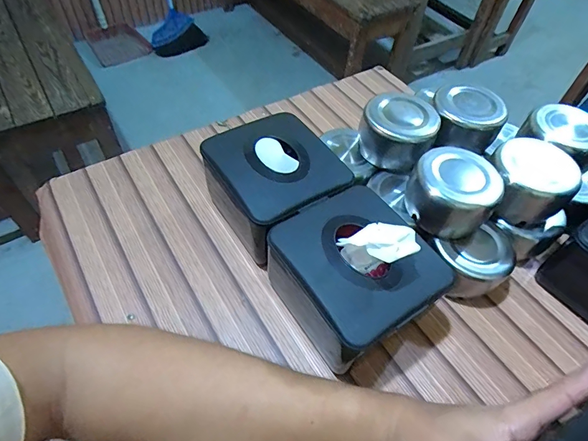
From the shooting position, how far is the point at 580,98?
1227 mm

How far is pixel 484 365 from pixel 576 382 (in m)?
0.104

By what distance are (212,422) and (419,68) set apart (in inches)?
77.19

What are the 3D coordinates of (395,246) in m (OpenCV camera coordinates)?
(0.072, 0.019, 0.273)

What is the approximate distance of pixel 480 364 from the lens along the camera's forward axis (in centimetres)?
35.9

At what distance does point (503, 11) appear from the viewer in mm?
1846

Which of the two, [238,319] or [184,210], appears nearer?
[238,319]

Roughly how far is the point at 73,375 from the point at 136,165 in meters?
0.286

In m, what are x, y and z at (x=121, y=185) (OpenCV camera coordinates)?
(-0.206, -0.042, 0.458)

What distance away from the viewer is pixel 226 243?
1.351ft

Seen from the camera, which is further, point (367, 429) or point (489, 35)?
point (489, 35)

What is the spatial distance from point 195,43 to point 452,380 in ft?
7.535

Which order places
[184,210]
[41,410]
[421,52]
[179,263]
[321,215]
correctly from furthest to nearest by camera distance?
[421,52] → [184,210] → [179,263] → [321,215] → [41,410]

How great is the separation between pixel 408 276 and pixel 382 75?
1.497ft

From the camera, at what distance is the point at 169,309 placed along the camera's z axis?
1.242ft

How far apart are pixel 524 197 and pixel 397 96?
0.165 metres

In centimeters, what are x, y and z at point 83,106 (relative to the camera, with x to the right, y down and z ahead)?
(-59.3, -32.1, 108.3)

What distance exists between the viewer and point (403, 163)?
16.74 inches

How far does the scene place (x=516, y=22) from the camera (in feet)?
6.681

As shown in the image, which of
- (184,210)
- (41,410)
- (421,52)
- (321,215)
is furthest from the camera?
(421,52)

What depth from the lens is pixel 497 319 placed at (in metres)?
0.388

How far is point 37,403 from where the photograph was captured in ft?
0.811

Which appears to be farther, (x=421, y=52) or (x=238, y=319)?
(x=421, y=52)
